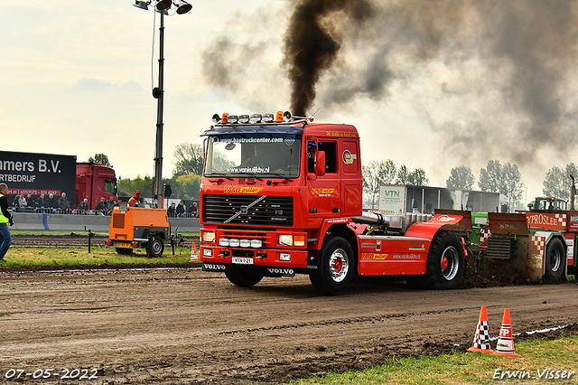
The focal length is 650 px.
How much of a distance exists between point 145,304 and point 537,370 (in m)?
6.12

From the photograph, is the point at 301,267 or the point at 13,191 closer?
the point at 301,267

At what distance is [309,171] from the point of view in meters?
11.8

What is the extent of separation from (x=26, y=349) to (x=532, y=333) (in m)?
6.70

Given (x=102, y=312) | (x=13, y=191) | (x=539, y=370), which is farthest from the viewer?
(x=13, y=191)

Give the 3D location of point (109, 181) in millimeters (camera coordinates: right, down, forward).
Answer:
(-10681, -673, 38438)

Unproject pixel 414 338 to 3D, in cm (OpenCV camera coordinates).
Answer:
(168, 196, 866)

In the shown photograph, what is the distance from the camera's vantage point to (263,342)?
26.3ft

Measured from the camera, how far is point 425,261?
14164mm

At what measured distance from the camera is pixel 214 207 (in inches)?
487

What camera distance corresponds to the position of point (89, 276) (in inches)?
560

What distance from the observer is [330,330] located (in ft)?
29.5

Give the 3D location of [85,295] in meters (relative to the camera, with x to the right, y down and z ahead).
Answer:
(-3.51, 1.78, 11.13)

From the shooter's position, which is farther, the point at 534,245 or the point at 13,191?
the point at 13,191

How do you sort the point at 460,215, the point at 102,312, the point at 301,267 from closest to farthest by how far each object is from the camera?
the point at 102,312 → the point at 301,267 → the point at 460,215

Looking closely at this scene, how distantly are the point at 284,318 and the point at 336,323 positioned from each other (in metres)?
0.79

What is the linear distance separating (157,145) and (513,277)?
11589 millimetres

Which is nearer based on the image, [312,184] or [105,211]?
[312,184]

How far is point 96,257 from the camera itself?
18.6m

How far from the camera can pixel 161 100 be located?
832 inches

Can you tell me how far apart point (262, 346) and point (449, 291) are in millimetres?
7451

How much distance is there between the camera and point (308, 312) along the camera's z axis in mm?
10391

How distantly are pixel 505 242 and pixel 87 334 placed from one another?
456 inches
